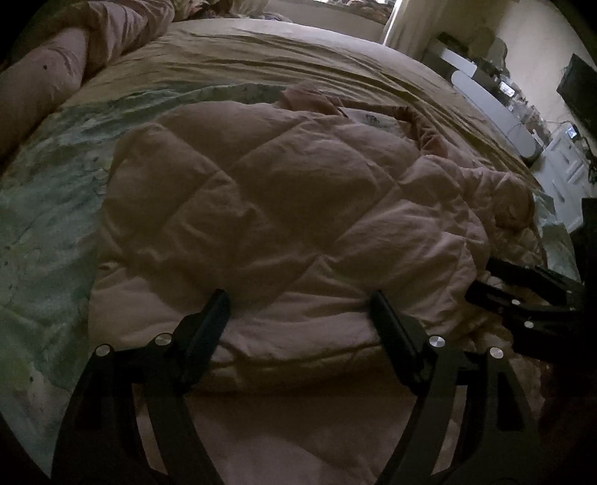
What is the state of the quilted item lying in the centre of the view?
Folded
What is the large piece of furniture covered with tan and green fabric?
Bed
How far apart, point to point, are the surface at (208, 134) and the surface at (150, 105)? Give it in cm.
Around 23.2 centimeters
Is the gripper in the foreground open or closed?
The gripper is open.
